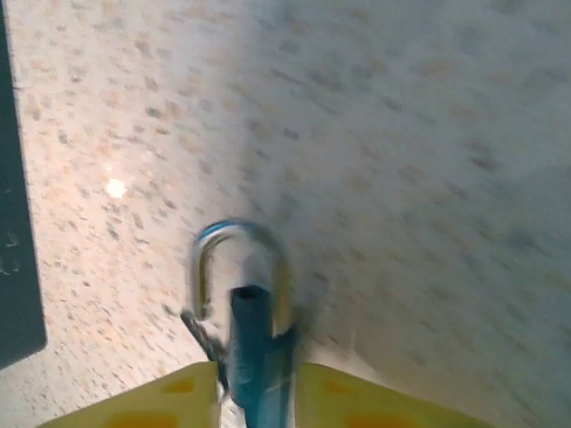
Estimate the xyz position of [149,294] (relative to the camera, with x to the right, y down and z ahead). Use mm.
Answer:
(-43, 25, 141)

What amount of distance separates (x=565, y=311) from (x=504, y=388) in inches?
0.72

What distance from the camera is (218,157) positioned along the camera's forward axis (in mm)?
107

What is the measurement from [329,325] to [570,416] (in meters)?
0.044

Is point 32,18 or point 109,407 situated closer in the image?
point 109,407

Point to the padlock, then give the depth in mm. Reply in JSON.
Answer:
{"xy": [250, 340], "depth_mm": 99}

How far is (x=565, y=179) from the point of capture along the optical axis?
67mm

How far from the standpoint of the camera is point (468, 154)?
7.4cm

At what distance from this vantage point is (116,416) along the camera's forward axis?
6.8cm

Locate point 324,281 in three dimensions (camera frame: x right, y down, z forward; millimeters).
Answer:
(8, 14, 98)

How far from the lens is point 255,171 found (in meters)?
0.101

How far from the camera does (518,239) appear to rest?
0.073m

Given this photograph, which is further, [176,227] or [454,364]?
[176,227]

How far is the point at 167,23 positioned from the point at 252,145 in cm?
3.6

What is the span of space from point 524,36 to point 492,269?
0.036 m

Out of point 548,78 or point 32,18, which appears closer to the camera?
point 548,78

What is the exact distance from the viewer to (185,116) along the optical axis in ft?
0.361

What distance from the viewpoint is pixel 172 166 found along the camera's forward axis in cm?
11.8
